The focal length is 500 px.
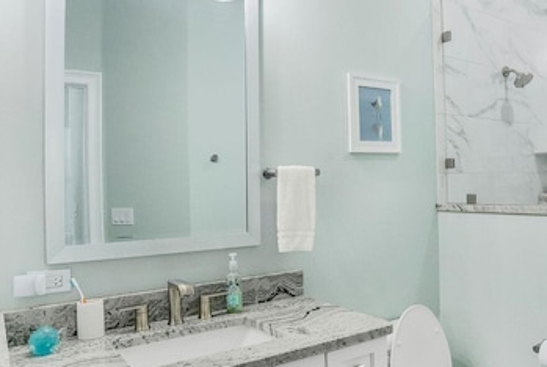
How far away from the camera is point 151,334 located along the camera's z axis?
1633mm

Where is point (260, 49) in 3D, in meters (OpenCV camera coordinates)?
(-0.04, -0.52, 2.00)

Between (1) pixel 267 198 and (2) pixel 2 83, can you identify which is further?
(1) pixel 267 198

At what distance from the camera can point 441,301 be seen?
7.99 ft

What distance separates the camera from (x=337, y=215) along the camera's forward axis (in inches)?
85.1

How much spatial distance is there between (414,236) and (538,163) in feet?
2.21

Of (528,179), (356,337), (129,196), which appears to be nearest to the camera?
(356,337)

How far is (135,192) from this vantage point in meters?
1.78

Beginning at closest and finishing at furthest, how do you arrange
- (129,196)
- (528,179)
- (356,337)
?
(356,337) < (129,196) < (528,179)

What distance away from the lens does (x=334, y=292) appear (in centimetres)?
214

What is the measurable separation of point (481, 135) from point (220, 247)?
55.1 inches

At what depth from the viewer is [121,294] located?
1.72 m

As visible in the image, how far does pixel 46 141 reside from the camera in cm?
165

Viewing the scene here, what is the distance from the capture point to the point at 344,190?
218 cm

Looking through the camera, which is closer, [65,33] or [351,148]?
[65,33]

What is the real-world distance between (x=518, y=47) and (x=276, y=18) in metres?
1.16

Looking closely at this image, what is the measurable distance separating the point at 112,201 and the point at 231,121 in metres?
0.51

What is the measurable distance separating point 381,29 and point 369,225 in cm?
92

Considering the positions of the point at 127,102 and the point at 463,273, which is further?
the point at 463,273

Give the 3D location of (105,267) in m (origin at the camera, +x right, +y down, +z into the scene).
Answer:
(-0.53, 0.27, 1.71)

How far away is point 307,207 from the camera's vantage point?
1941 mm

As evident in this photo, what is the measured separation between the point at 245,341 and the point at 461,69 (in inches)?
66.8

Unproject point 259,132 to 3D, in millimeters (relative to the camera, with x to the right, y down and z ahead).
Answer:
(-45, -196, 1967)
